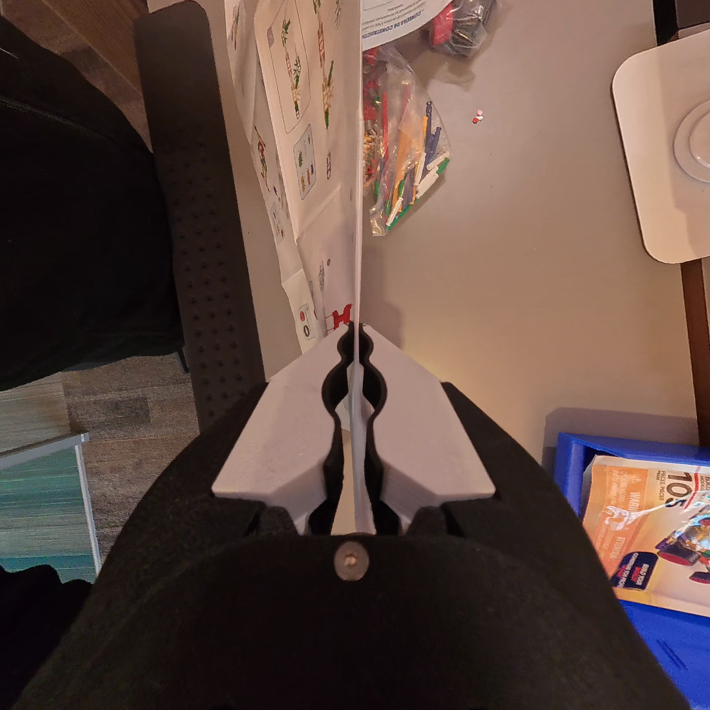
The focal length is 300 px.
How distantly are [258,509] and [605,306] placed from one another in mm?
422

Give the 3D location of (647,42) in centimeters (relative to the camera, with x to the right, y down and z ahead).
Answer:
(31.4, -33.5, 31.9)

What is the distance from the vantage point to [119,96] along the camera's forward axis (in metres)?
1.43

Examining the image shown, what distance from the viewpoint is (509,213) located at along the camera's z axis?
1.145ft

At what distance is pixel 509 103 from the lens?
342mm

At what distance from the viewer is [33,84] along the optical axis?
9.15 inches

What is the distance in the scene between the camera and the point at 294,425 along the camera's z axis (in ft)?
0.26

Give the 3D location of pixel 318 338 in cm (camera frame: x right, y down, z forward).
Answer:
(-4.1, -1.8, 33.5)

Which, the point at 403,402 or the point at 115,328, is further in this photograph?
the point at 115,328

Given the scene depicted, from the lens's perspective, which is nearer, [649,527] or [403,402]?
[403,402]

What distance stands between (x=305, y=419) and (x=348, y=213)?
10.3 cm

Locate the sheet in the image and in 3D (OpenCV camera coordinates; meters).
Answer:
[307,115], at (-0.027, -0.137, 0.170)

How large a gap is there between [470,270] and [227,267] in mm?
304

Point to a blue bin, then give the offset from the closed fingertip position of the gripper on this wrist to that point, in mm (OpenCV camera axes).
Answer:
(568, 460), offset (221, 124, 156)

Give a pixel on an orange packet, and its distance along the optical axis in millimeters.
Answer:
(645,530), 296 millimeters

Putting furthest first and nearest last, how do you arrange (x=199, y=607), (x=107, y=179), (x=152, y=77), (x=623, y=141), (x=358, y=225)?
(x=152, y=77) > (x=623, y=141) > (x=107, y=179) > (x=358, y=225) > (x=199, y=607)

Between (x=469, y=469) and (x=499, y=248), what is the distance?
0.35 metres

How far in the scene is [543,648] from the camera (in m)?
0.04

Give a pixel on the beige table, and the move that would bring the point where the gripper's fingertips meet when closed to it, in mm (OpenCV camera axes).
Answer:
(518, 269), offset (192, -86, 198)

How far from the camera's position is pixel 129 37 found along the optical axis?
0.64 meters

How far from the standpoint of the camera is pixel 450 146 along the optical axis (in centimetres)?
35.3
